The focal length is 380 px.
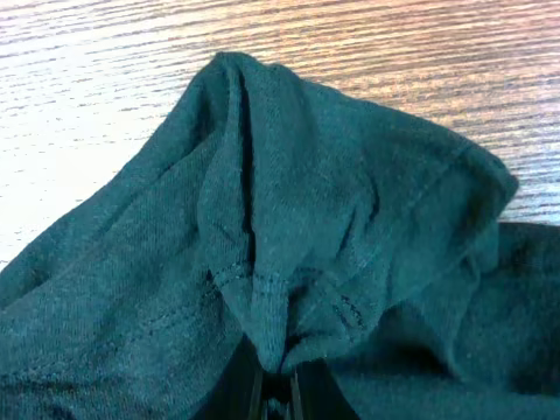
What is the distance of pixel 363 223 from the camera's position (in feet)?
0.31

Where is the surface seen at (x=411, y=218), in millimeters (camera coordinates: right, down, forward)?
(33, 2, 96)

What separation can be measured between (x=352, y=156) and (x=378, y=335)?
4.6 cm

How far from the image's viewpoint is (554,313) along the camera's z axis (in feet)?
0.31

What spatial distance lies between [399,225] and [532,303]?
0.129 feet

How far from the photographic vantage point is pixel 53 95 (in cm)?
11.0

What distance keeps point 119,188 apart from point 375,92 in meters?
0.07

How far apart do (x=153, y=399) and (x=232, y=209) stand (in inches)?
2.11

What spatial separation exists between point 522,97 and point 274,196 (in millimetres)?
73

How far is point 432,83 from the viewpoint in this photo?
10.3 centimetres

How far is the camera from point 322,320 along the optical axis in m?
0.09

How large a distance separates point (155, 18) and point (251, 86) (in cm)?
3.9

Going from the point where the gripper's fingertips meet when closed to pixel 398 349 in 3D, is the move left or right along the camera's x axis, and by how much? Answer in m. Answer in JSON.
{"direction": "right", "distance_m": 0.031}

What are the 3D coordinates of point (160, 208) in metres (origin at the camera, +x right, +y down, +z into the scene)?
(-0.030, 0.000, 0.095)

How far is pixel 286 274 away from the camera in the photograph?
9.1cm

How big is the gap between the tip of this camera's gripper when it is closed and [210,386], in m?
0.02

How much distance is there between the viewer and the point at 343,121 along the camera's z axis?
97 millimetres

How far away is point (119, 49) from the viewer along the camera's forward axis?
109 mm

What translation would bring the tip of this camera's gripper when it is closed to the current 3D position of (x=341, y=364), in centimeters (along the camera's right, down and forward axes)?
(1.7, 0.6, 0.2)

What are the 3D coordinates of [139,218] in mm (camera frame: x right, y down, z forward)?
(-35, 2, 94)

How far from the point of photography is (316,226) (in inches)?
3.66
